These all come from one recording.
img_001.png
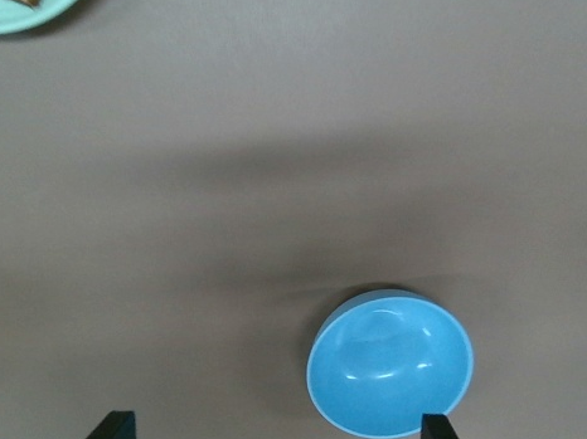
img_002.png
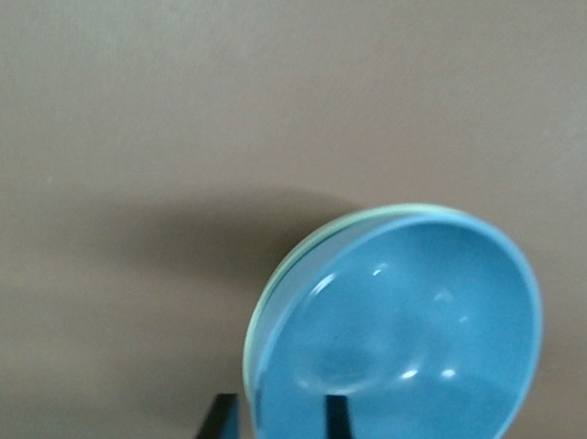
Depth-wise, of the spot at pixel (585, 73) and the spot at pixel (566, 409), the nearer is the spot at pixel (585, 73).
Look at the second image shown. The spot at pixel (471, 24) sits 23.8 centimetres from the camera.
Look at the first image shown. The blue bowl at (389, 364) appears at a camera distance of 42.7 centimetres.
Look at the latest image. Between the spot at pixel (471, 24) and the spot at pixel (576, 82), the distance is 6.7 centimetres.
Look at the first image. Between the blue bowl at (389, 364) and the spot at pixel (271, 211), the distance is 17.3 centimetres.
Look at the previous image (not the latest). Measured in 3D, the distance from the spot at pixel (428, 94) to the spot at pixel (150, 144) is 21.3 centimetres.
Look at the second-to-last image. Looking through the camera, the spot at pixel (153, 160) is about 37.9 centimetres away.
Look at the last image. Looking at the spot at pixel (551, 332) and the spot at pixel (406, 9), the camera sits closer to the spot at pixel (406, 9).
